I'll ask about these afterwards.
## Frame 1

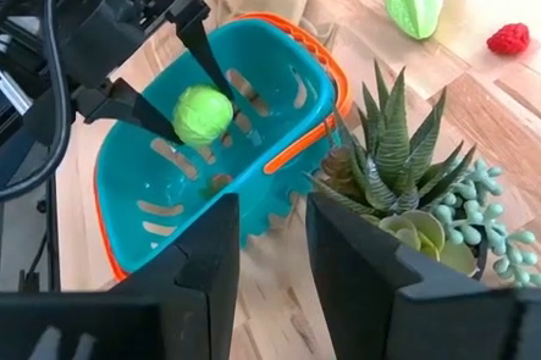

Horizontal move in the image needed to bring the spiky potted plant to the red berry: right.
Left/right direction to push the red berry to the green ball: left.
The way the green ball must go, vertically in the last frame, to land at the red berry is up.
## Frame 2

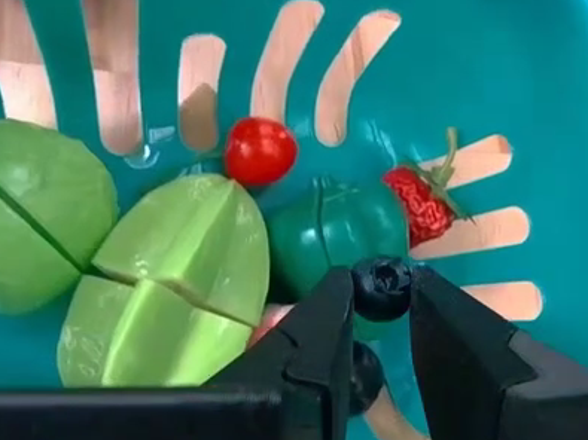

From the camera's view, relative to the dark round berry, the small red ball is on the left.
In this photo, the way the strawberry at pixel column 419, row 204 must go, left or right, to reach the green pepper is left.
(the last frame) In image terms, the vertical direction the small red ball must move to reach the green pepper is down.
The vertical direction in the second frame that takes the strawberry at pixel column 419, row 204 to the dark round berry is down.
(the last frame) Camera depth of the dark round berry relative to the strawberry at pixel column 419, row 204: closer.
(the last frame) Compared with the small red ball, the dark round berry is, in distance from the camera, closer.
